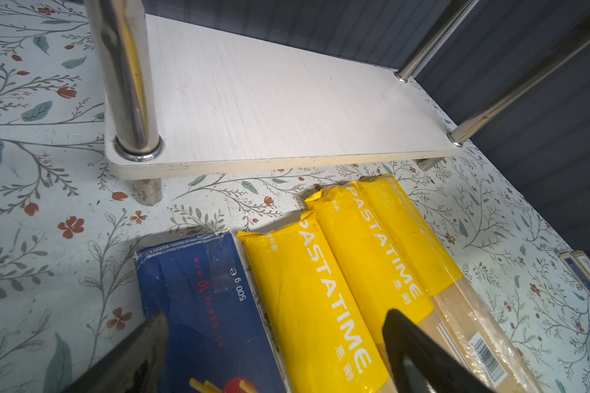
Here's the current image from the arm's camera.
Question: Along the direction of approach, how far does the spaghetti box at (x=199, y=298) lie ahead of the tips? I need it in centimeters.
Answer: approx. 4.3 centimeters

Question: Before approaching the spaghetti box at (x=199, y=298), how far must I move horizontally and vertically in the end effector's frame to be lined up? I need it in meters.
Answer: left by 0.050 meters, down by 0.035 meters

